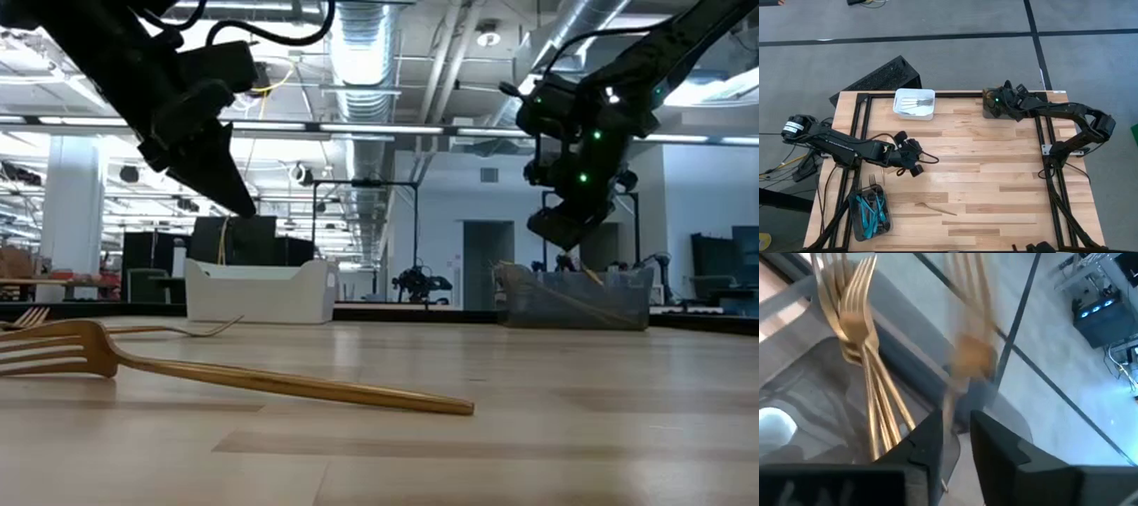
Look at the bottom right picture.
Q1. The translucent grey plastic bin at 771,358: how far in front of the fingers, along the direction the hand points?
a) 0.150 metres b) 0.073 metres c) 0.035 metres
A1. b)

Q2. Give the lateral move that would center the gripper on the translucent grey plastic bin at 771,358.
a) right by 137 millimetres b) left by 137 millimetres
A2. b)

